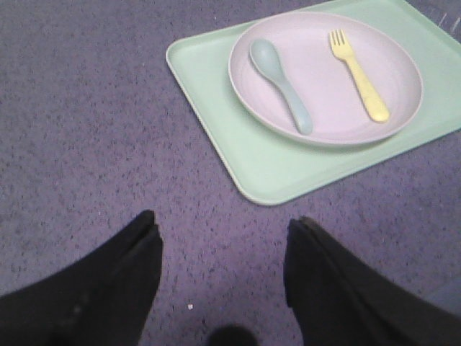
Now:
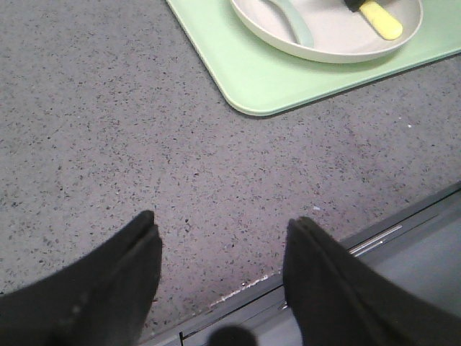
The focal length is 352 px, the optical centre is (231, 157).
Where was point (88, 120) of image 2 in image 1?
[109, 216]
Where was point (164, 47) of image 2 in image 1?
[178, 133]
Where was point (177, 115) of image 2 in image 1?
[192, 206]
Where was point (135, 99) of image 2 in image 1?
[152, 191]
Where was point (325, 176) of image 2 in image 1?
hidden
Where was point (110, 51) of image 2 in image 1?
[127, 140]
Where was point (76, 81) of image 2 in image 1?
[97, 175]
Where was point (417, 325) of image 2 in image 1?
on the gripper
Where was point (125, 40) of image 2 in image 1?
[141, 128]
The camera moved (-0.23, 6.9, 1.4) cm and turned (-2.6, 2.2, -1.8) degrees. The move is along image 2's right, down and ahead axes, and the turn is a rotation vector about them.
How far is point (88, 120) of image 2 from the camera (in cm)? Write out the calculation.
Same point in image 1: (109, 216)
Lens distortion: small
Without the rotation = (109, 216) rotated by (2.6, -2.2, 1.8) degrees = (93, 196)
Shift in y = 196 - 120 = 76 px
Pixels from centre = 196 - 157 = 39 px
Depth = (focal length · move down - pixels from centre · move ahead) / shift = (352 · 6.9 - 39 · 1.4) / 76 = (2428.8 - 54.6) / 76 = 2374.2 / 76 = 31.2 cm
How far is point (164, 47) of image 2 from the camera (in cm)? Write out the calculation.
Same point in image 1: (178, 133)
Lens distortion: small
Without the rotation = (178, 133) rotated by (2.6, -2.2, 1.8) degrees = (165, 115)
Shift in y = 115 - 47 = 68 px
Pixels from centre = 115 - 157 = -42 px
Depth = (focal length · move down - pixels from centre · move ahead) / shift = (352 · 6.9 - (-42) · 1.4) / 68 = (2428.8 - (-58.8)) / 68 = 2487.6 / 68 = 36.6 cm
